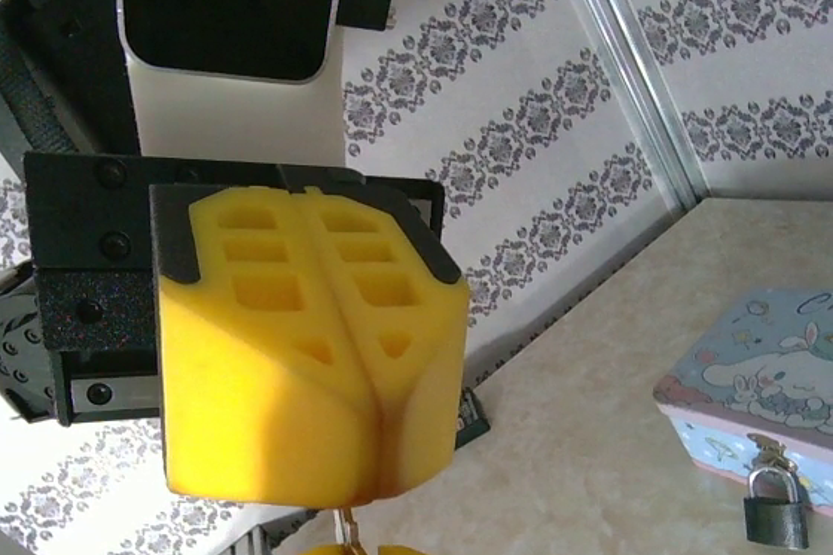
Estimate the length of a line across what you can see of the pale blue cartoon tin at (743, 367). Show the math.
Real size ~ 13.8 cm
Edges: (743, 298), (743, 481)
Size in pixels = 481 - 298 = 183 px
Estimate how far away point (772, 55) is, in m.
0.56
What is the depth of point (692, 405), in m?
0.40
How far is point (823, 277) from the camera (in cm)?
51.6
